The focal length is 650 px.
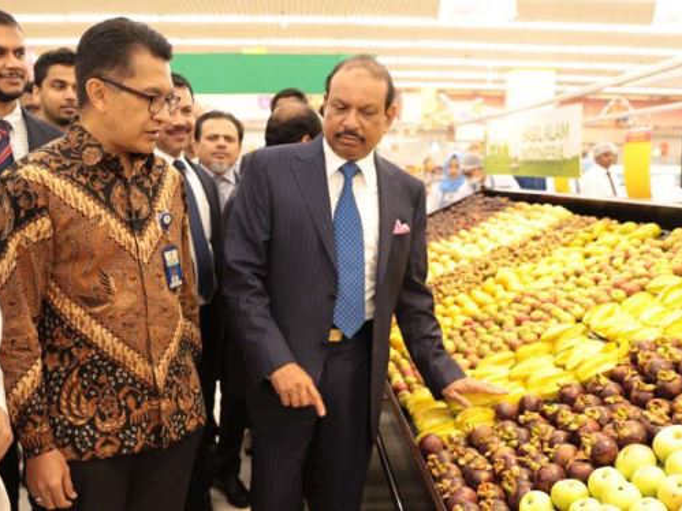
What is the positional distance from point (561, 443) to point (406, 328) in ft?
2.16

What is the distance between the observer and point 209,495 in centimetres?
316

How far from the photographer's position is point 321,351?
78.8 inches

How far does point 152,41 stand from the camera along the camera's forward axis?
1558mm

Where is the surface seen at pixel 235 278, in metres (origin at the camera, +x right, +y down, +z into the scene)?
(-0.33, 0.07, 2.00)

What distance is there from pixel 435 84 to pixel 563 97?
16.8 m

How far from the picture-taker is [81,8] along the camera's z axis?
1100 cm

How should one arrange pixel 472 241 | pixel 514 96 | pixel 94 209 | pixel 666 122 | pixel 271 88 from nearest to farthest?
pixel 94 209, pixel 472 241, pixel 271 88, pixel 514 96, pixel 666 122

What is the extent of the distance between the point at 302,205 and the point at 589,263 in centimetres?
202

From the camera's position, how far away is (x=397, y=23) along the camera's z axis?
12495 millimetres

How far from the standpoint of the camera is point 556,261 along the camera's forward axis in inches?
145

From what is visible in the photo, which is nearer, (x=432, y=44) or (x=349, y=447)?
(x=349, y=447)

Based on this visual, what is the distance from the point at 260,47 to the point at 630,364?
43.5 ft

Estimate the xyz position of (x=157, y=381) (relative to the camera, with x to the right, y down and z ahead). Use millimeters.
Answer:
(-446, 308, 1563)

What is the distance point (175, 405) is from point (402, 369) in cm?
153

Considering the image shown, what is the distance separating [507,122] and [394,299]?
3.55m

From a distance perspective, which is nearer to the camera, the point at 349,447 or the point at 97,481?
the point at 97,481

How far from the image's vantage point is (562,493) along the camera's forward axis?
168 centimetres

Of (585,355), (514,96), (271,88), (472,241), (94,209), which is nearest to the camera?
(94,209)

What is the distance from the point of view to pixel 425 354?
7.56 ft

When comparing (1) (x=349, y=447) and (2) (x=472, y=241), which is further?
(2) (x=472, y=241)

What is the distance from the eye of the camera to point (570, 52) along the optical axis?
599 inches

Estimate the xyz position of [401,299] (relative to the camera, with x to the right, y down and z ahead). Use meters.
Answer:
(0.21, 0.16, 2.34)
